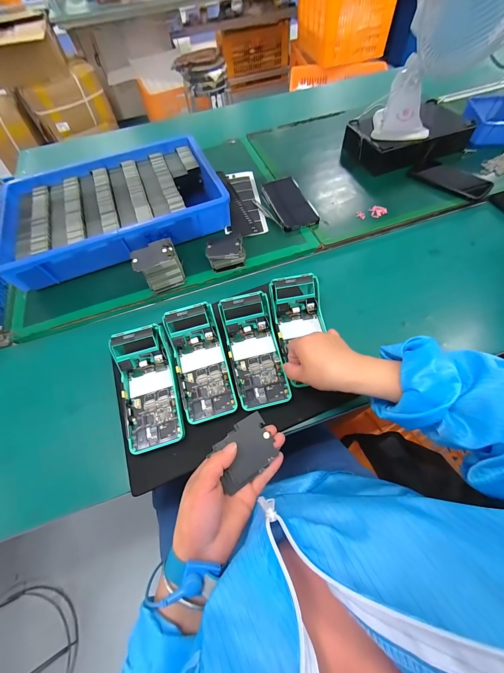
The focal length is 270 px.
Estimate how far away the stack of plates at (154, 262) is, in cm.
49.5
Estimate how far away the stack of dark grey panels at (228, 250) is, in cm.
51.7
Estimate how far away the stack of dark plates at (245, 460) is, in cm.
31.4
